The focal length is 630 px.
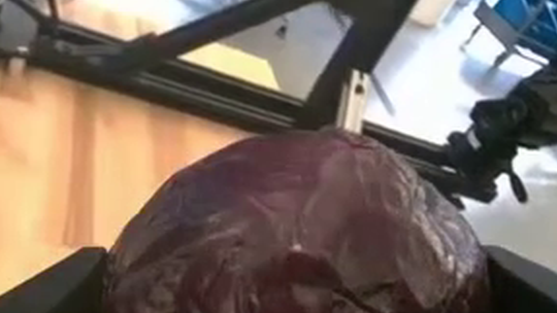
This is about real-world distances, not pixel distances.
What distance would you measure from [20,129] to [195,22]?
0.625 ft

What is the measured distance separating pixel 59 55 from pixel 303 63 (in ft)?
8.641

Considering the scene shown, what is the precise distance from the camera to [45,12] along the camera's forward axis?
585 mm

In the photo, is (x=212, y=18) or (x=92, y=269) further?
(x=212, y=18)

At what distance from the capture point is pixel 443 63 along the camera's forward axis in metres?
4.204

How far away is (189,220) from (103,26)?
63.2 centimetres

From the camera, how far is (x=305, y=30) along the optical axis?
3.545m

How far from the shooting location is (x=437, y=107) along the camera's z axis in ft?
11.606

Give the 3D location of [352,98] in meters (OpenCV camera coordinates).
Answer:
(0.074, -0.059, 0.645)

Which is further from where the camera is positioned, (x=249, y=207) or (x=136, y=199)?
(x=136, y=199)

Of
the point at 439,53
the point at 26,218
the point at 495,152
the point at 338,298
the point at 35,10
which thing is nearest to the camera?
the point at 338,298

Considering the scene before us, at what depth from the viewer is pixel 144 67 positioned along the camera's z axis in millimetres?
604

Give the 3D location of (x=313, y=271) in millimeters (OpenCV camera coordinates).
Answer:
(4, 15, 83)

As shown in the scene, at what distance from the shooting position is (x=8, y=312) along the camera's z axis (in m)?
0.076

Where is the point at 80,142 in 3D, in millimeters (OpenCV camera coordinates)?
(-166, -11, 517)

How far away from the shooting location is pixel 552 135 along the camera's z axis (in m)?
0.741

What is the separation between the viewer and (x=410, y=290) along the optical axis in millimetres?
87

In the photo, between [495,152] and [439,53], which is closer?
[495,152]

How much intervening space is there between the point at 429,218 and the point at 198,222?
1.33 inches

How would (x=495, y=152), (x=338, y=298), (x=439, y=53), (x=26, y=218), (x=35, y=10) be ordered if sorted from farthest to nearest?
1. (x=439, y=53)
2. (x=495, y=152)
3. (x=35, y=10)
4. (x=26, y=218)
5. (x=338, y=298)

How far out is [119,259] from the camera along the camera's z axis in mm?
95

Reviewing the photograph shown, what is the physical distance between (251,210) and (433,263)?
0.088 feet
